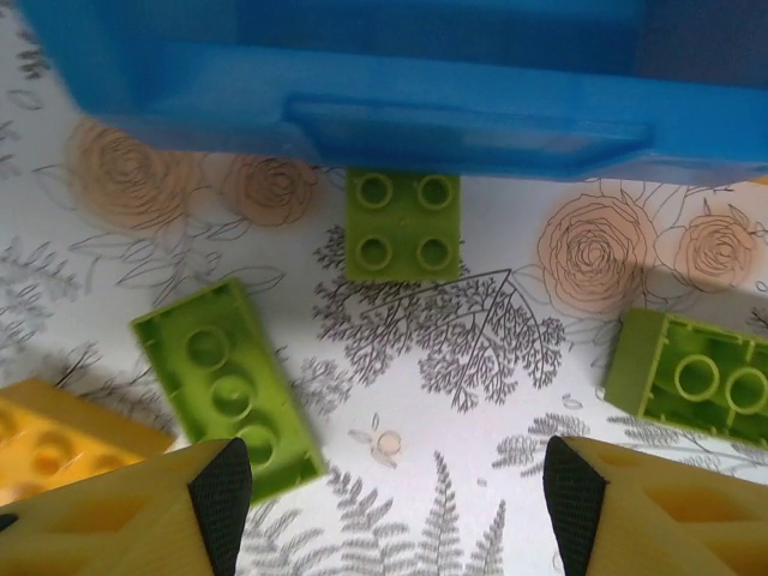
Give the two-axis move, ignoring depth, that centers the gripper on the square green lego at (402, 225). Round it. right: 0 cm, then up: 3 cm
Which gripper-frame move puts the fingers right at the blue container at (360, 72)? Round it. left: 1 cm, then up: 7 cm, then forward: 3 cm
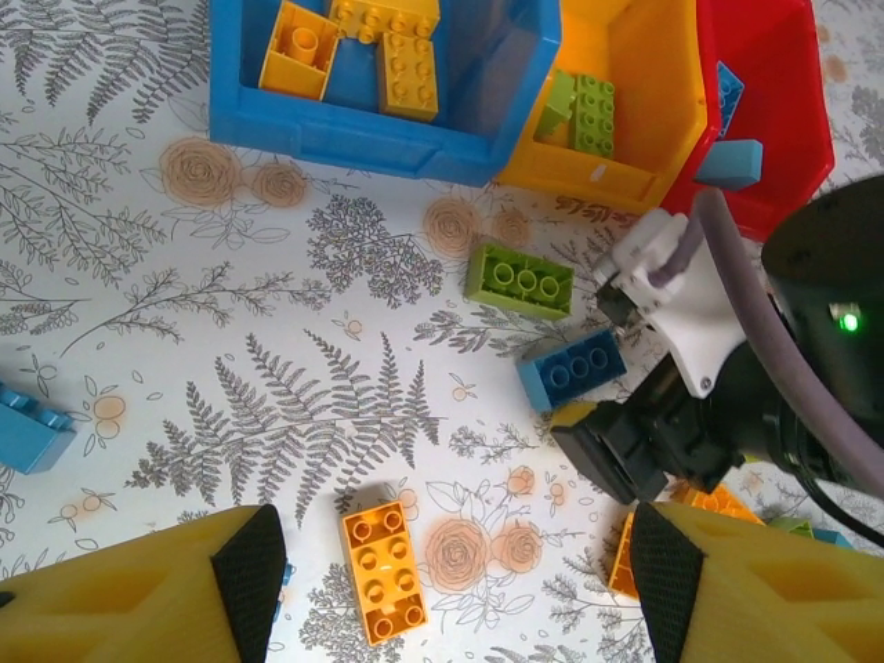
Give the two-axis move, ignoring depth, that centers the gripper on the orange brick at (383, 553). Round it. left: 3 cm, then down: 15 cm
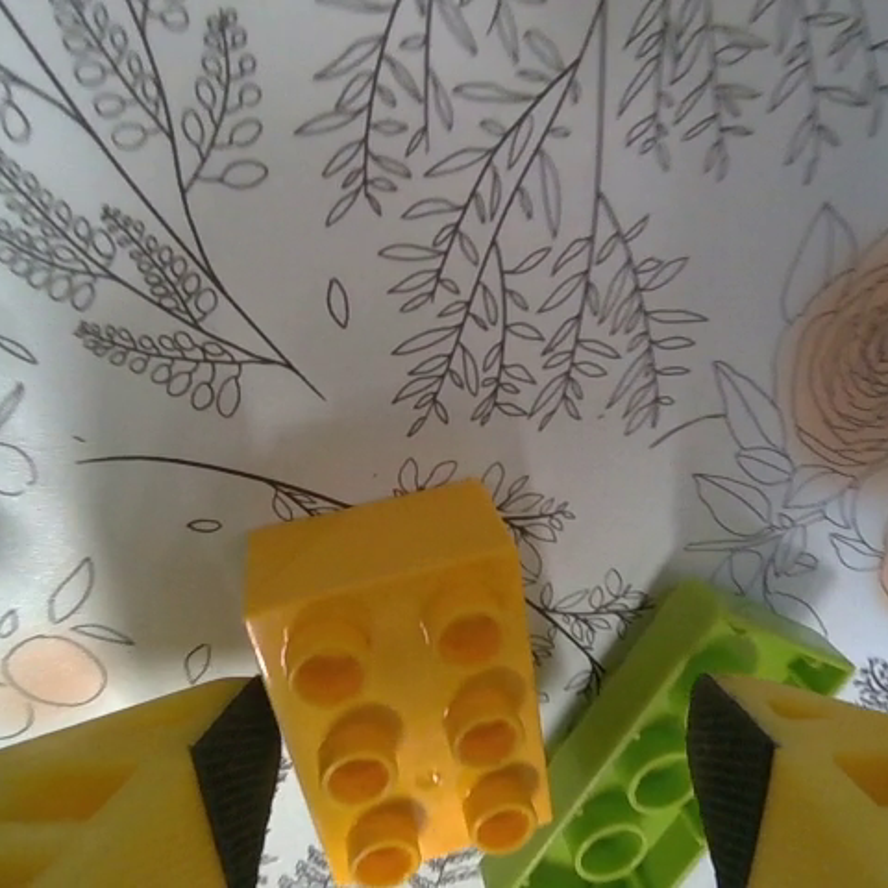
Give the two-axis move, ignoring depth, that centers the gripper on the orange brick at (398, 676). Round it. left: 1 cm, then up: 1 cm
